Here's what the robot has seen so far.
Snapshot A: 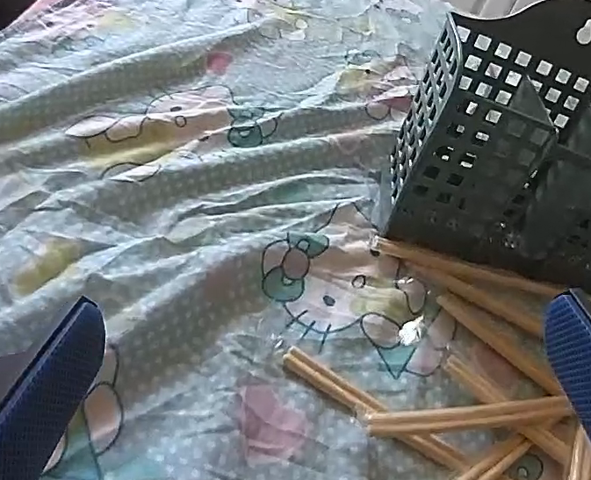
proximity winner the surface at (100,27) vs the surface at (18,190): the surface at (18,190)
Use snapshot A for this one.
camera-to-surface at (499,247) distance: 12.4 in
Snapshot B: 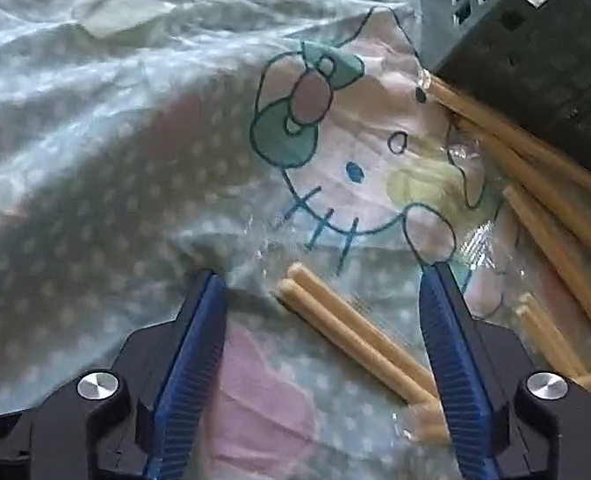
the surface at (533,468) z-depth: 2.7 in
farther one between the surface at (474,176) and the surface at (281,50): the surface at (474,176)
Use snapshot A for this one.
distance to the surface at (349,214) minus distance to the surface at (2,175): 2.4 in
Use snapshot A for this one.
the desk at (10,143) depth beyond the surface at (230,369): 1.8 in
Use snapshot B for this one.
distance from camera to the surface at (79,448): 2.7 in
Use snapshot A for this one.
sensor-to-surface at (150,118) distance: 12.6 in
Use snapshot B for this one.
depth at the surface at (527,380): 3.2 in
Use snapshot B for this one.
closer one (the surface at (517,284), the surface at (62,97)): the surface at (62,97)
